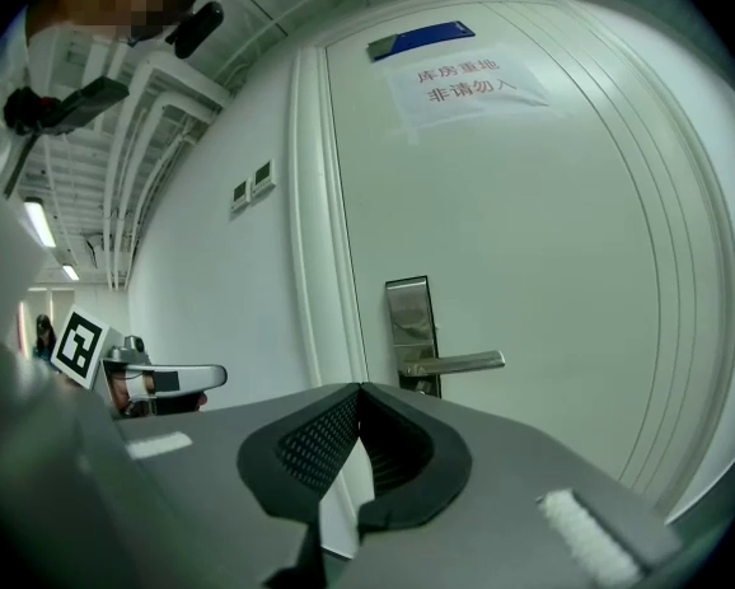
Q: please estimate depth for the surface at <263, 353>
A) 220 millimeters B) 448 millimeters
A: B
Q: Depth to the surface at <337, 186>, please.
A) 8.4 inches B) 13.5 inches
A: B
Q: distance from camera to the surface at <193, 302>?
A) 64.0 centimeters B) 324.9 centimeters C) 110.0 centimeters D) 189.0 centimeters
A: A
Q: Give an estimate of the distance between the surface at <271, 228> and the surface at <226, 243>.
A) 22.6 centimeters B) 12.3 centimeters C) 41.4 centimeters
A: A
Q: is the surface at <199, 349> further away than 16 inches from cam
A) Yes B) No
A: A
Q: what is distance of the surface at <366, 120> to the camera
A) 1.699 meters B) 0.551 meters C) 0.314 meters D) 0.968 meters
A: C
